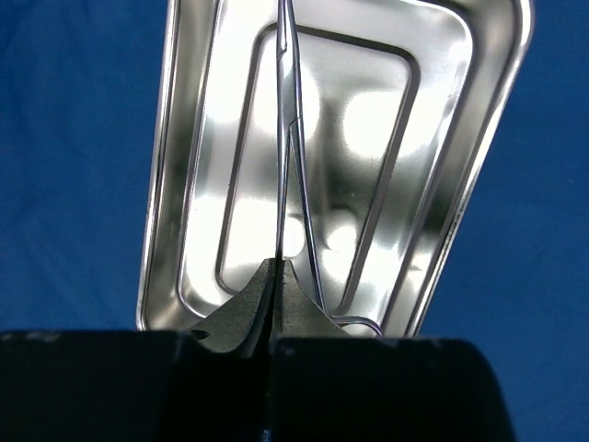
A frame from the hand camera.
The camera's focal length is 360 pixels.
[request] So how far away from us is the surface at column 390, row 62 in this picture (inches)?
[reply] 7.7 inches
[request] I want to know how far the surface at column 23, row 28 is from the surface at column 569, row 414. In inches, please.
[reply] 16.9 inches
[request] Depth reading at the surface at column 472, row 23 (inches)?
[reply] 7.1 inches
